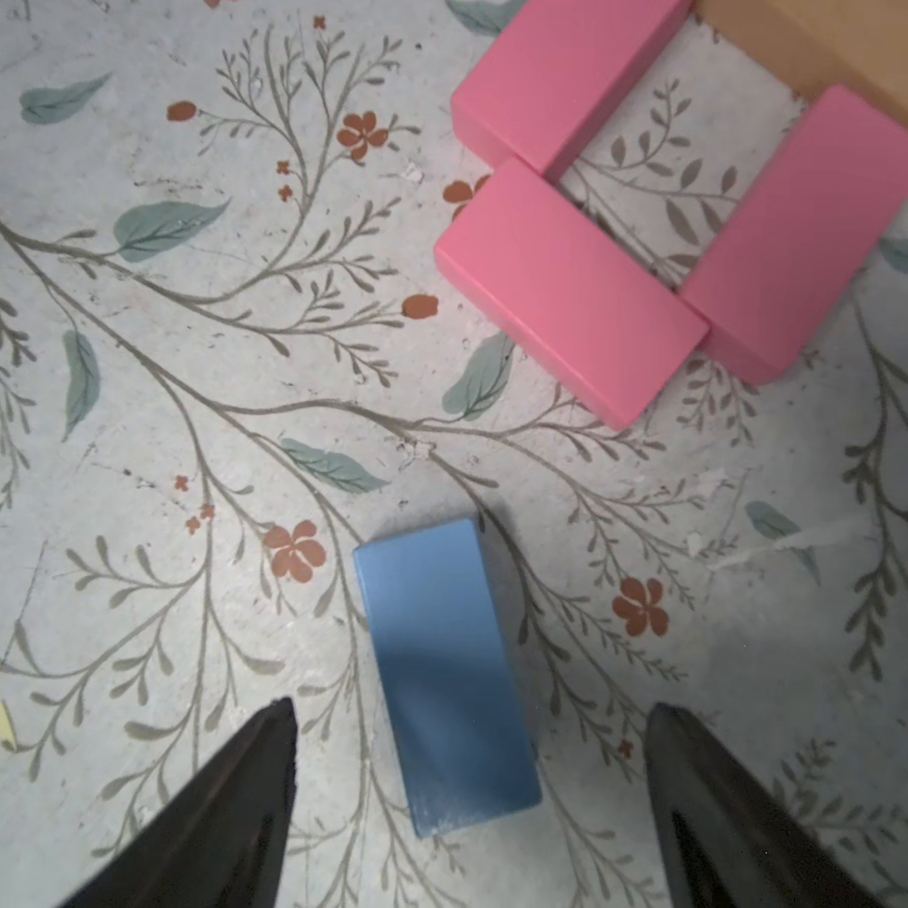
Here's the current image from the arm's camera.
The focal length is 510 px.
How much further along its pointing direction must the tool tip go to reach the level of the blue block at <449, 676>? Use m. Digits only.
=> 0.016
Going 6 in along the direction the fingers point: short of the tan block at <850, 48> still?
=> no
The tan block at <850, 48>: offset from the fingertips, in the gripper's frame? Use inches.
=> 3.4 to the right; 4.4 up; 3.3 forward
